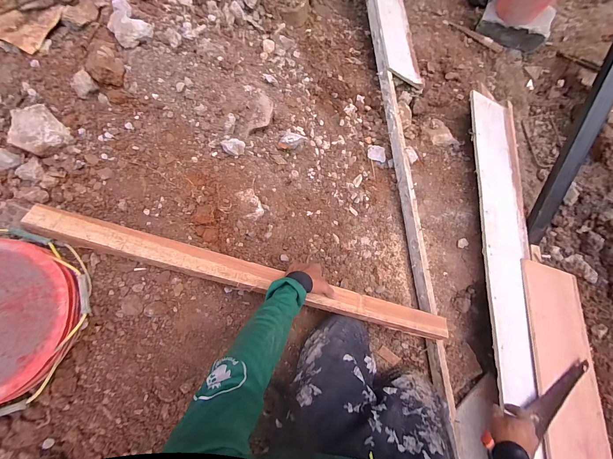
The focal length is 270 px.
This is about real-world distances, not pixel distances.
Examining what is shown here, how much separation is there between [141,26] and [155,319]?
70.5cm

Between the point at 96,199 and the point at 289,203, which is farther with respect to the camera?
the point at 289,203

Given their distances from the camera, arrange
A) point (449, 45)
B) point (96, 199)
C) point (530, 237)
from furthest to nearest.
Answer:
point (449, 45)
point (530, 237)
point (96, 199)

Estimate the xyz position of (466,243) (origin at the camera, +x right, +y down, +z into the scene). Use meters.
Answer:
(0.545, 0.049, 0.927)

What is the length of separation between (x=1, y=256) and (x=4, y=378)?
0.204 m

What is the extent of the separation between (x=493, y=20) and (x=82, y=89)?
1.707 m

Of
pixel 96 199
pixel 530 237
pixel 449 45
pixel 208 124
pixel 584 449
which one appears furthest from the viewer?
pixel 449 45

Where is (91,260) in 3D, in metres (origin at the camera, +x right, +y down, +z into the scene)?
(-0.462, 0.066, 0.584)

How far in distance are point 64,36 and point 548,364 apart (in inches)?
63.92

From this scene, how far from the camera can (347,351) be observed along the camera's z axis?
0.632m

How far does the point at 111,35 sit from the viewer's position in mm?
696

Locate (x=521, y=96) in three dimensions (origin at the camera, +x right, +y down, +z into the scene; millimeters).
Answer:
(1019, -631, 1290)

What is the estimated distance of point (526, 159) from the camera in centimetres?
118.2

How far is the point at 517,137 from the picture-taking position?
120.6 cm

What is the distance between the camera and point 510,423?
0.521 meters

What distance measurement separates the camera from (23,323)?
443 mm

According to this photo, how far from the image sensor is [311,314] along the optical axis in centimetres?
77.1

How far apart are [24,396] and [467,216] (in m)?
1.229

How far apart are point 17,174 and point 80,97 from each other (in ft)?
0.732

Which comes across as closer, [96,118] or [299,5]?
[96,118]

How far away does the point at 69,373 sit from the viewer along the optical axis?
53.0 cm

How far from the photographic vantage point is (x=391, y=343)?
819mm

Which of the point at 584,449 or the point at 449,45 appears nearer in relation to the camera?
the point at 584,449
